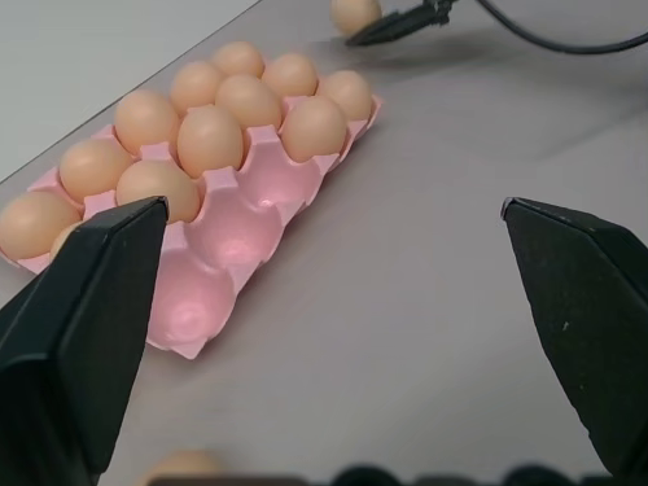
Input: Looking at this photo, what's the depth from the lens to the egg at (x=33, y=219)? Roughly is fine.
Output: Approx. 9 in.
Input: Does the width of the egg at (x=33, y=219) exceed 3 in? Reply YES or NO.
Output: NO.
